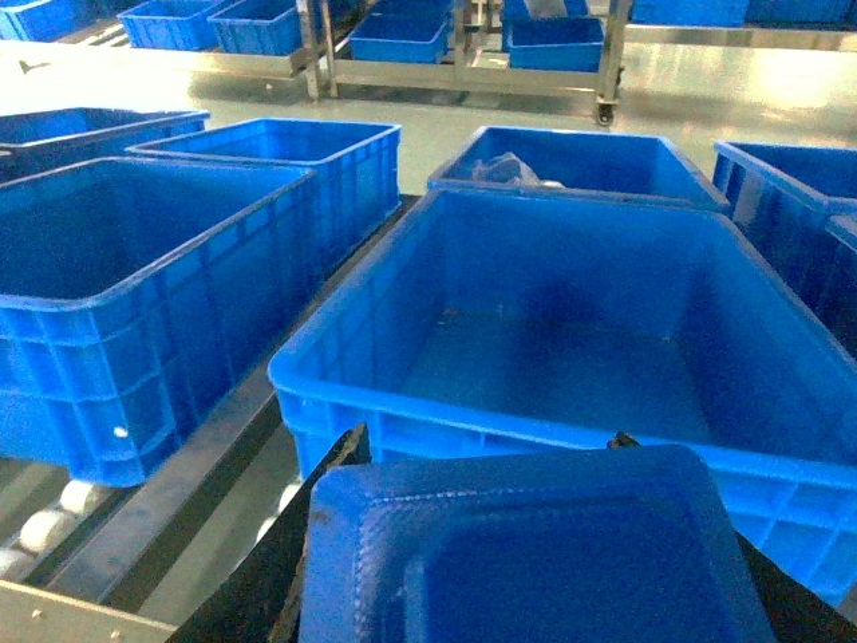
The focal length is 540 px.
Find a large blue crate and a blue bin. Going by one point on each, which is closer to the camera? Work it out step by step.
Large blue crate: at (510, 324), depth ≈ 66.6 cm
Blue bin: at (599, 545), depth ≈ 6.0 cm
Depths: 6.0 < 66.6
Closer: blue bin
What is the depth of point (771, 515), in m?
0.243
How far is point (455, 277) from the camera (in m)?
0.674
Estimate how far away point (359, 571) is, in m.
0.058
